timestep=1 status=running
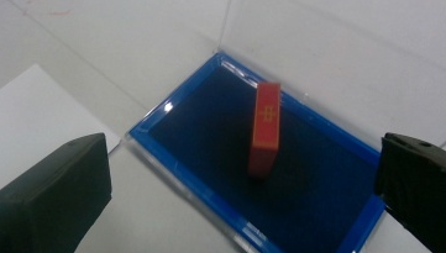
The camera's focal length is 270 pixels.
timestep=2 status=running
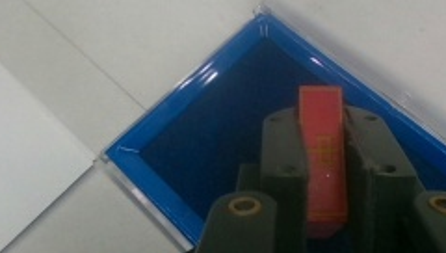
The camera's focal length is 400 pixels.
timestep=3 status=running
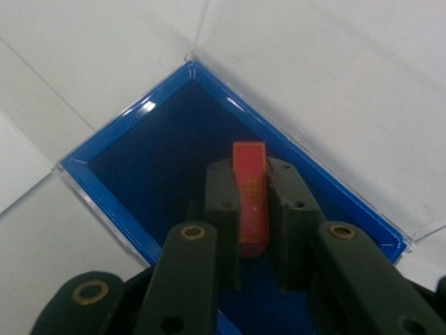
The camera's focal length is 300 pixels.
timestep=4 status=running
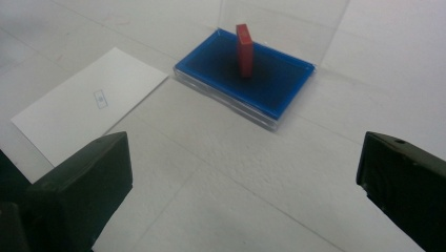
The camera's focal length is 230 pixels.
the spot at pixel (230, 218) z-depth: 17.9 centimeters
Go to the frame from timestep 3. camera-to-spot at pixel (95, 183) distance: 13.1 centimeters
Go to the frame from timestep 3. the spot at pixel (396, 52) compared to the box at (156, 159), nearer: The box at (156, 159)
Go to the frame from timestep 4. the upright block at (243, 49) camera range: 21.2 centimeters
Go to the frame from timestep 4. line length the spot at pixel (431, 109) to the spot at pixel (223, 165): 21.2 centimeters
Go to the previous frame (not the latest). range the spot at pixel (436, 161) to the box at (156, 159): 14.5 centimeters
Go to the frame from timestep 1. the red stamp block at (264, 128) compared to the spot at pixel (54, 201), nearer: The spot at pixel (54, 201)
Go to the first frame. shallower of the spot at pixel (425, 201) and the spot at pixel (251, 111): The spot at pixel (425, 201)
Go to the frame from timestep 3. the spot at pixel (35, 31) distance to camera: 17.9 centimeters
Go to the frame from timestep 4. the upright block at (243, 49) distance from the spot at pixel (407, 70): 19.1 centimeters
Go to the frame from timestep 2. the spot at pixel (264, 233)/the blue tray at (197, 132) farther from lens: The blue tray at (197, 132)
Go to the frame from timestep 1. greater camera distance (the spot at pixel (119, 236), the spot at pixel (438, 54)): The spot at pixel (438, 54)
